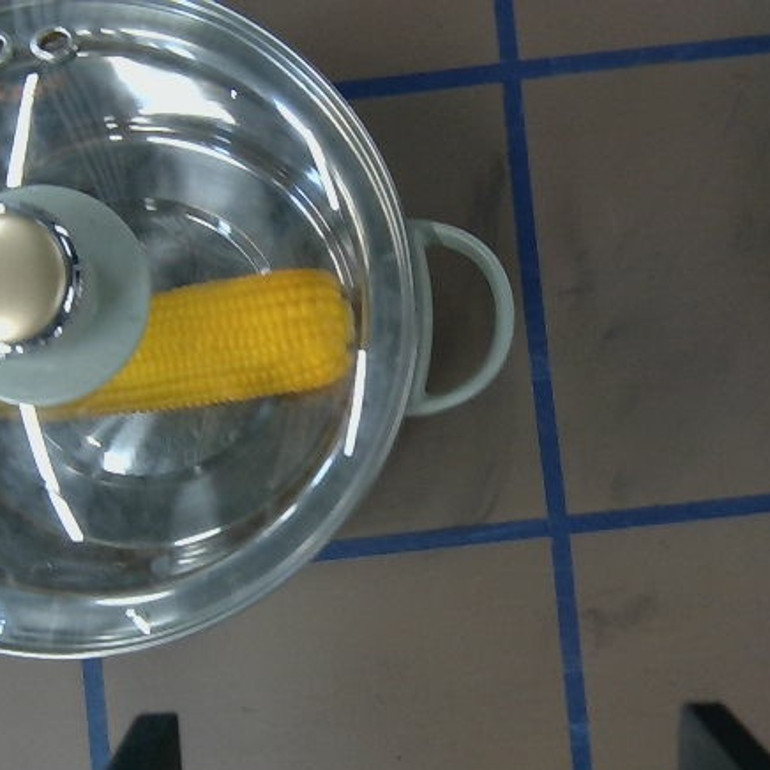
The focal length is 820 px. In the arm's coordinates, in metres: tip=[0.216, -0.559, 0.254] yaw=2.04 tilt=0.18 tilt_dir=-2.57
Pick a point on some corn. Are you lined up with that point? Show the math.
Corn: at (265, 334)
Spot straight below the gripper: (399, 580)
Offset right in the picture ≈ -0.054 m
Offset up in the picture ≈ 0.109 m
Picture right, in the arm's axes = (cos(yaw), sin(yaw)) = (cos(2.04), sin(2.04)) = (-0.452, 0.892)
Picture up, in the arm's axes = (-sin(yaw), cos(yaw)) = (-0.892, -0.452)
Move = offset right × picture right + offset up × picture up = -0.054 × (-0.452, 0.892) + 0.109 × (-0.892, -0.452) = (-0.073, -0.097) m
Goal = tip + move = (0.216, -0.559) + (-0.073, -0.097) = (0.143, -0.656) m
Length of the move = √((-0.073)² + (-0.097)²) = 0.121 m
Lined up (within 0.02 m)? 0.121 ≥ 0.02, so no
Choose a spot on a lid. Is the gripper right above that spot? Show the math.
Lid: at (18, 172)
Spot straight below the gripper: (399, 580)
Offset right in the picture ≈ -0.162 m
Offset up in the picture ≈ 0.185 m
Picture right, in the arm's axes = (cos(yaw), sin(yaw)) = (cos(2.04), sin(2.04)) = (-0.452, 0.892)
Picture up, in the arm's axes = (-sin(yaw), cos(yaw)) = (-0.892, -0.452)
Move = offset right × picture right + offset up × picture up = -0.162 × (-0.452, 0.892) + 0.185 × (-0.892, -0.452) = (-0.092, -0.228) m
Goal = tip + move = (0.216, -0.559) + (-0.092, -0.228) = (0.124, -0.787) m
Length of the move = √((-0.092)² + (-0.228)²) = 0.246 m
Lined up (within 0.02 m)? 0.246 ≥ 0.02, so no
